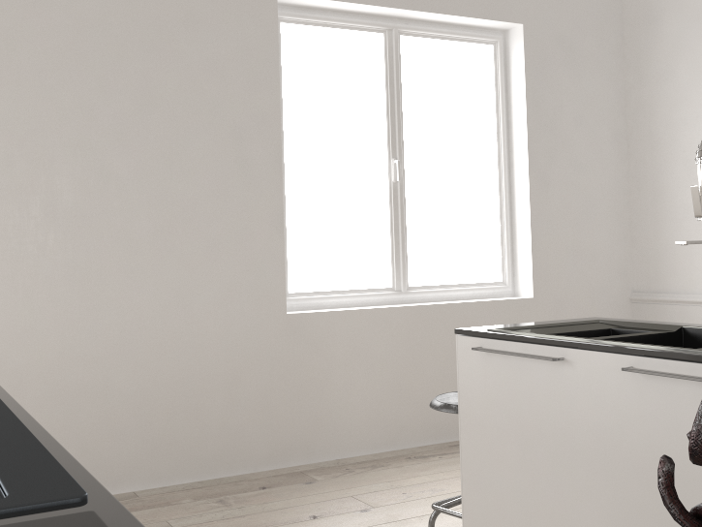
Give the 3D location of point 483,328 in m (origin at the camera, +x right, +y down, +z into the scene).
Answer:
(0.43, 0.21, 2.81)

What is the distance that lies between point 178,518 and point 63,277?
127 centimetres

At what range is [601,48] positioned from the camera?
5861 mm

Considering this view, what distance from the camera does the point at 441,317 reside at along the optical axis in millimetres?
5196

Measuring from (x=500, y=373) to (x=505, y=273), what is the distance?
10.1 ft

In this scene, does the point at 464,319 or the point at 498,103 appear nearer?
the point at 464,319

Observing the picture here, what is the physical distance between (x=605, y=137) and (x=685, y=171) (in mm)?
582

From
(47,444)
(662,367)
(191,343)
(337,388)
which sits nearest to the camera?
(47,444)

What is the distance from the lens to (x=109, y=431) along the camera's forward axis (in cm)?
422

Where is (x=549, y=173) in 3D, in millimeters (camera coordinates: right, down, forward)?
(1297, -587, 5624)

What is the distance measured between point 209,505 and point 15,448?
295cm

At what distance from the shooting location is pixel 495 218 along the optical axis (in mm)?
5698

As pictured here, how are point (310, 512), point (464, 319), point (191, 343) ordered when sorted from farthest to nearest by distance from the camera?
point (464, 319)
point (191, 343)
point (310, 512)

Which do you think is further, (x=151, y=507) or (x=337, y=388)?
(x=337, y=388)

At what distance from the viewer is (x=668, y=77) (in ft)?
18.5

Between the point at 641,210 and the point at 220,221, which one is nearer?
the point at 220,221

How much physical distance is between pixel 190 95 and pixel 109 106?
43cm

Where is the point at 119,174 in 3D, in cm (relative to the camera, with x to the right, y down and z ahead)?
(-116, -44, 425)

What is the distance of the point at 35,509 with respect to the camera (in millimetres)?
904

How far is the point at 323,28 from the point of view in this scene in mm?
5079

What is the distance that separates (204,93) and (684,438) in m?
3.15

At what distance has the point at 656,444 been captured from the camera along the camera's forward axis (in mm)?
2136

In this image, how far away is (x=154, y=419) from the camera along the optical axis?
4.33 metres
